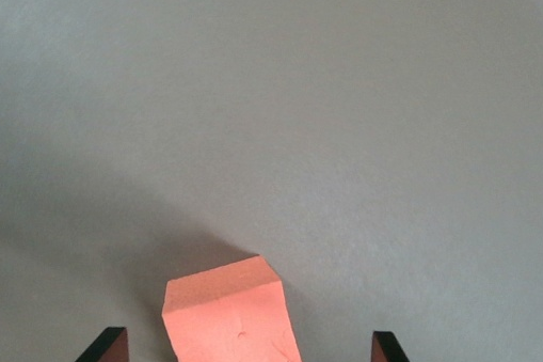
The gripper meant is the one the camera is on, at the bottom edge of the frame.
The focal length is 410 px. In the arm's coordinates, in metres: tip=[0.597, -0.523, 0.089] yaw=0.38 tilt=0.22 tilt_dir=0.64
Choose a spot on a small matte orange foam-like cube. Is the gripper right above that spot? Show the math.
Small matte orange foam-like cube: at (224, 314)
Where the gripper would land: (241, 331)
Gap right in the picture ≈ -0.007 m
Gap up in the picture ≈ 0.008 m
Picture right, in the arm's axes = (cos(yaw), sin(yaw)) = (cos(0.38), sin(0.38)) = (0.929, 0.371)
Picture up, in the arm's axes = (-sin(yaw), cos(yaw)) = (-0.371, 0.929)
Move = gap right × picture right + gap up × picture up = -0.007 × (0.929, 0.371) + 0.008 × (-0.371, 0.929) = (-0.009, 0.005) m
Target = tip + move = (0.597, -0.523) + (-0.009, 0.005) = (0.588, -0.518) m
Length of the move = √((-0.009)² + 0.005²) = 0.010 m
Lined up (within 0.02 m)? 0.010 < 0.02, so yes
